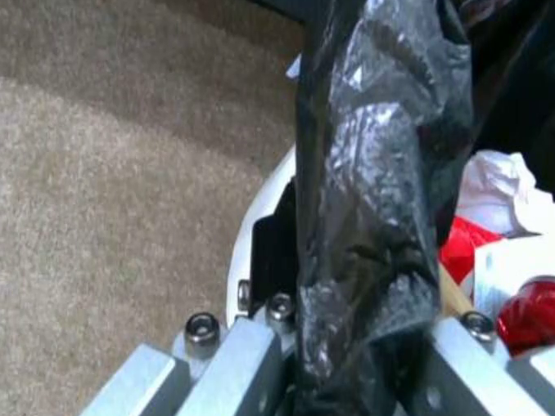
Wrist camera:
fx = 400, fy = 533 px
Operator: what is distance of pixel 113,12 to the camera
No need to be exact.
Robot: Maybe 43 centimetres.
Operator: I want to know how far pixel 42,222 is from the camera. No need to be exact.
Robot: The camera is 35 centimetres from pixel 42,222.
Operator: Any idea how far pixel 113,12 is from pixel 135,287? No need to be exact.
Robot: Just about 23 centimetres.
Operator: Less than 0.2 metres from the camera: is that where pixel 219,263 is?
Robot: no
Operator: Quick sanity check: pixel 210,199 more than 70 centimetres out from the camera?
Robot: no
